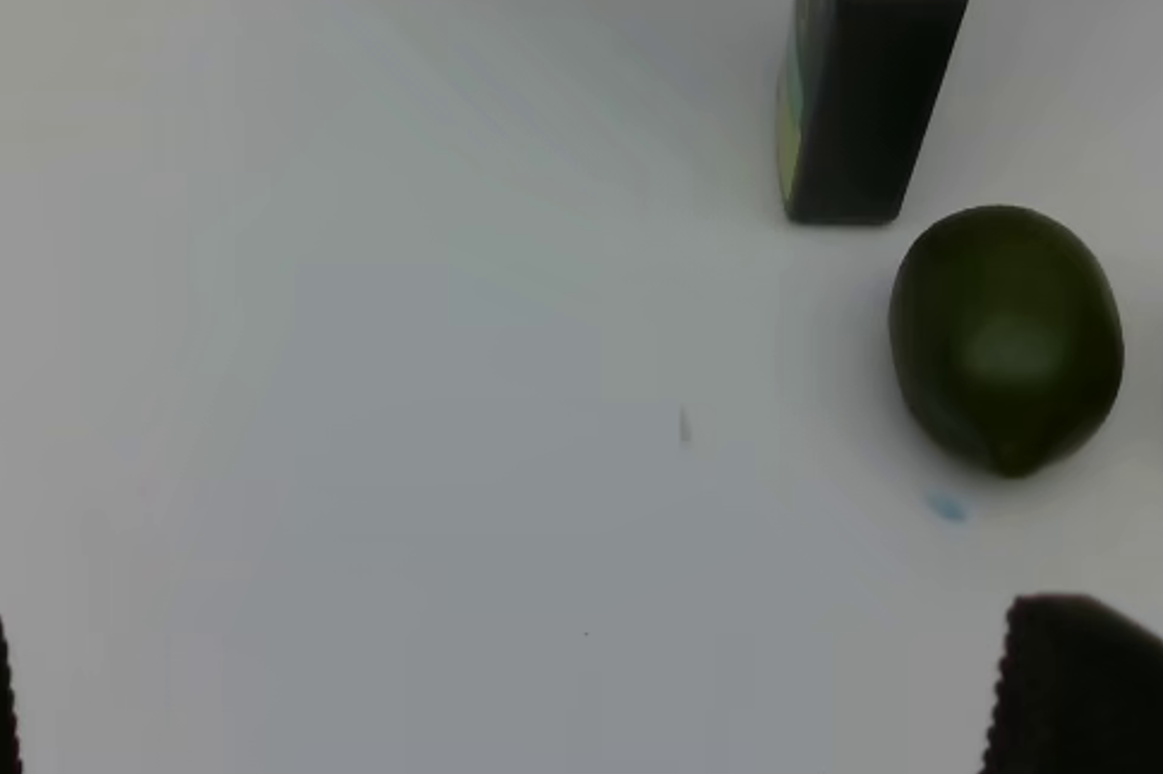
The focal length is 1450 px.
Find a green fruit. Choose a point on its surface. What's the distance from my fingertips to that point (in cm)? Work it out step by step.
Where the fingertips would meet: pixel (501, 650), depth ≈ 12.4 cm
Green fruit: pixel (1005, 317), depth ≈ 37.1 cm
Ahead = object depth - fingertip depth = 37.1 - 12.4 = 24.7 cm
Right of the fingertips ≈ 13.4 cm
Down from the fingertips ≈ -2.5 cm
Straight-line distance = √(ahead² + right² + down²) = √(24.7² + 13.4² + (-2.5)²) = 28.2 cm
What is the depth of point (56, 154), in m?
0.475
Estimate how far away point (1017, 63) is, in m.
0.482
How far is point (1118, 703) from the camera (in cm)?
10.3
